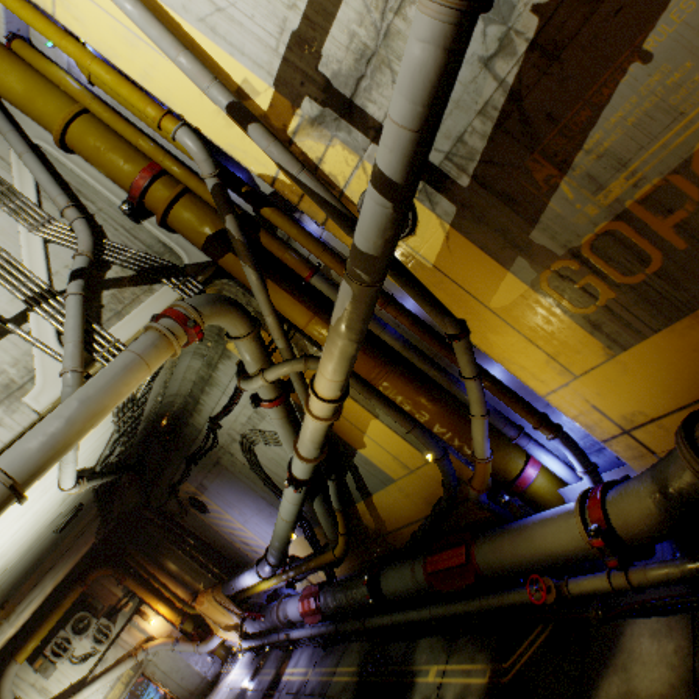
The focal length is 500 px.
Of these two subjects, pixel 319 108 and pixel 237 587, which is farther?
pixel 237 587

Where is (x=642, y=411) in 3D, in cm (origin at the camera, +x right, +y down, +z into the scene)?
(385, 77, 673)

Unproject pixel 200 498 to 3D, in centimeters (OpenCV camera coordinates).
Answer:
(-492, 479, 1712)

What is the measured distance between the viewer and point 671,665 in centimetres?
570

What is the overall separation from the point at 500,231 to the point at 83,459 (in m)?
8.63

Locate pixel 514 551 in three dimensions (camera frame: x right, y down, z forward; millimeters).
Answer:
(2528, 3040, 8100)

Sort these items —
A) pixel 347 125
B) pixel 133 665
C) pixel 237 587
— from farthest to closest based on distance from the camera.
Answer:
pixel 133 665 → pixel 237 587 → pixel 347 125

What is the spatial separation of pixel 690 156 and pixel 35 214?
8705 millimetres

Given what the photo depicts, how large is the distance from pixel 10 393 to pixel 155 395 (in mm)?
4940

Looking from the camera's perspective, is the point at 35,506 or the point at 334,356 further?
the point at 35,506

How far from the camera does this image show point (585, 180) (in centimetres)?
507

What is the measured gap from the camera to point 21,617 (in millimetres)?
17740

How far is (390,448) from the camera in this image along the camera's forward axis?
10027 millimetres

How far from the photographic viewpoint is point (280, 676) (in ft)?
50.4

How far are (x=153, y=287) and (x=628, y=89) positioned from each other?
6994mm

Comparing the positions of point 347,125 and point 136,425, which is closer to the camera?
point 347,125

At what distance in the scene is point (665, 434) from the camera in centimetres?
681

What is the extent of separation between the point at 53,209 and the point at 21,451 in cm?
421

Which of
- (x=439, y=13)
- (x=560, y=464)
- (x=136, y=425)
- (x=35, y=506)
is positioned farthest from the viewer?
(x=136, y=425)

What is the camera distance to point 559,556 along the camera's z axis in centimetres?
746

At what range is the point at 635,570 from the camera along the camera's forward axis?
251 inches

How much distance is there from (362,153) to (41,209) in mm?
5334

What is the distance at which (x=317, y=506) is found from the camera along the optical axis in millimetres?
11486
